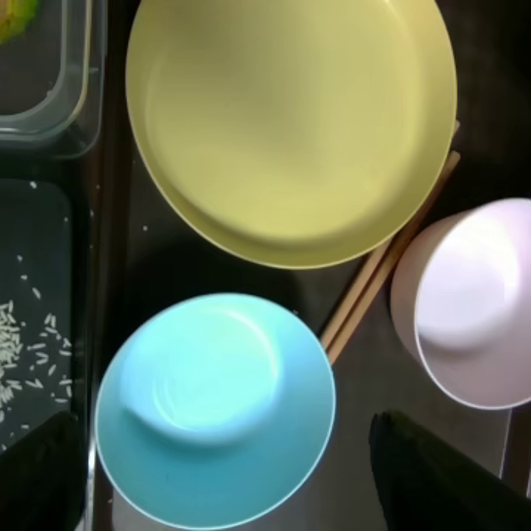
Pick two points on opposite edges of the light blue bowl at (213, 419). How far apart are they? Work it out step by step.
Actual size ≈ 11.8 cm
Edges: (96, 411), (334, 411)
Apparent size = 334 − 96 = 238 px
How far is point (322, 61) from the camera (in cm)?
26.8
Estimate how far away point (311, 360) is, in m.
0.25
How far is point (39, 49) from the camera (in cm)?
23.1
